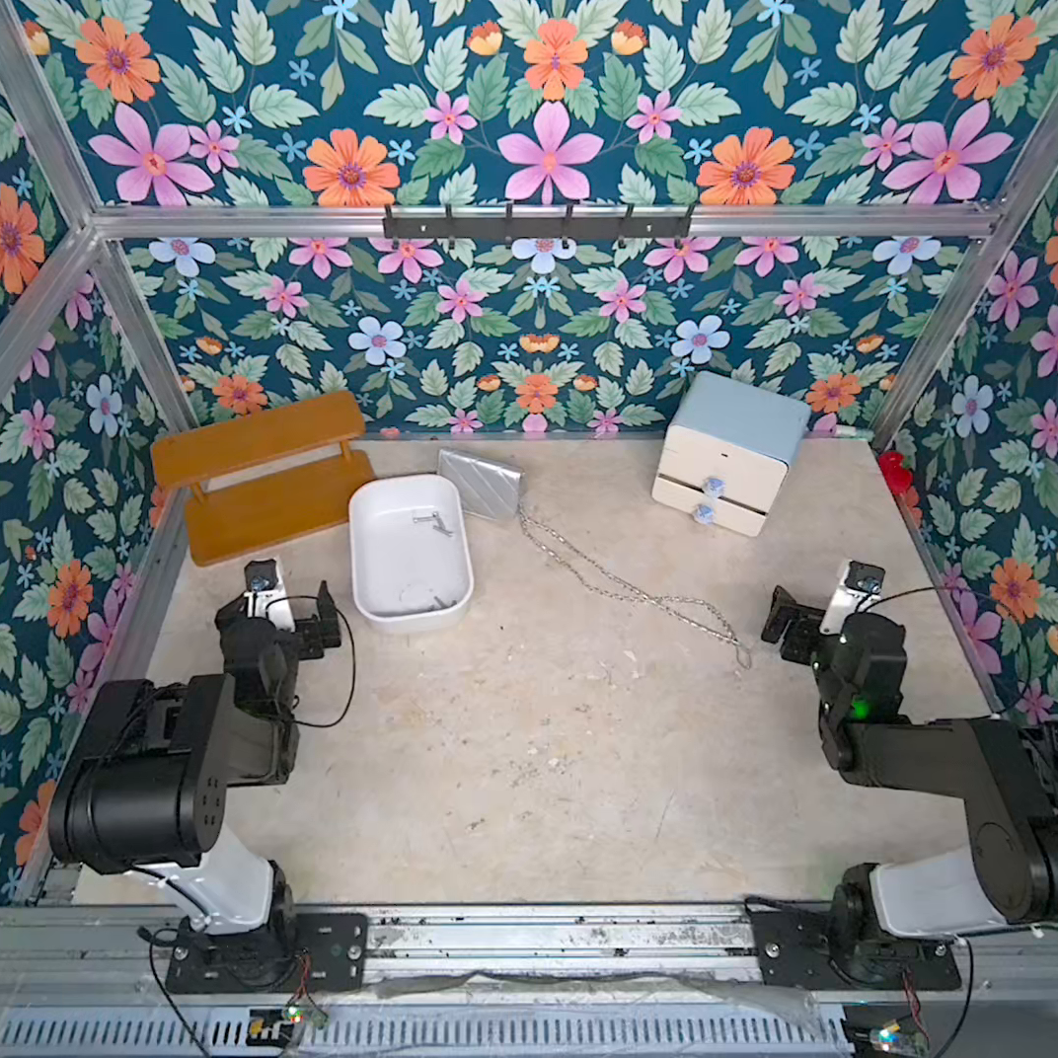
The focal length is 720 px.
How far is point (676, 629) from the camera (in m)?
1.00
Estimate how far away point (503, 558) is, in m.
1.08
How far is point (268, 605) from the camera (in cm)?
80.6
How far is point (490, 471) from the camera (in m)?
1.07
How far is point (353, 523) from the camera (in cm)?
104.1
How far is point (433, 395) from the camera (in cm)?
119.6
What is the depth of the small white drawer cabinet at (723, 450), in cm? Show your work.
Edges: (660, 426), (786, 473)
True size ≈ 18.0 cm
Size in pixels = √((786 − 660)² + (473 − 426)²) = 134 px
Distance from the camera = focal length × true size ÷ size in pixels = 720 × 18.0 ÷ 134 = 96.7 cm
